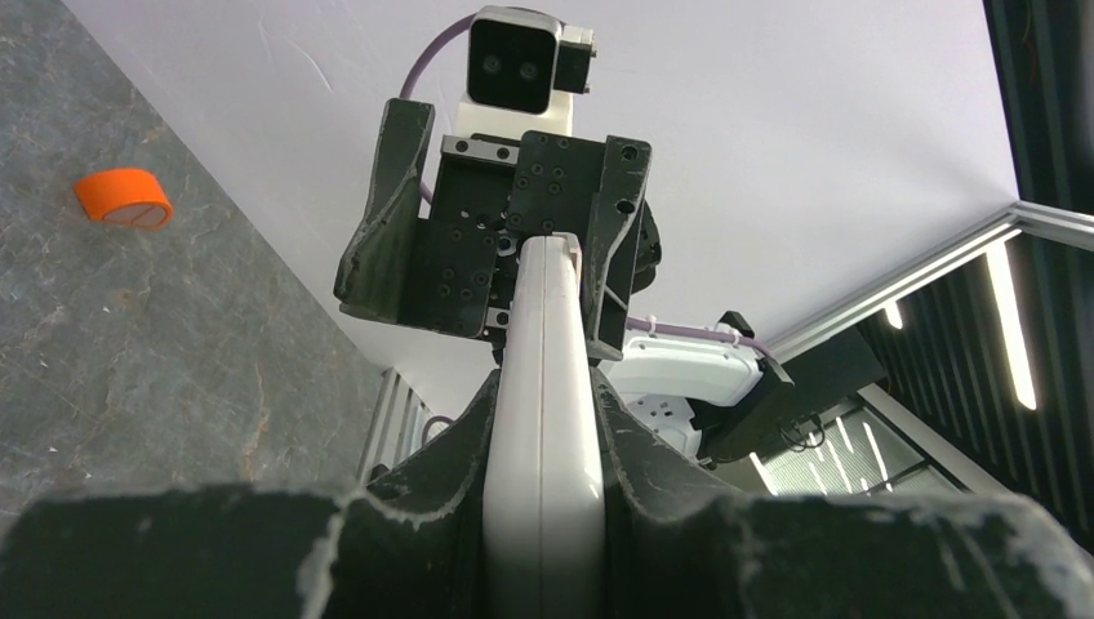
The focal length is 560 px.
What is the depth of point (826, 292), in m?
0.854
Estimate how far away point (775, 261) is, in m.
0.820
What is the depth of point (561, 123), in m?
0.285
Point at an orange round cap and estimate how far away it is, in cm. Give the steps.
Location: (119, 194)
Opposite edges: (121, 224), (127, 169)
Size in the image = √((127 - 121)² + (224 - 169)²) = 55 px
True size ≈ 4.5 cm
Distance from the camera = focal length · true size / size in the image = 560 · 4.5 / 55 = 45.8 cm
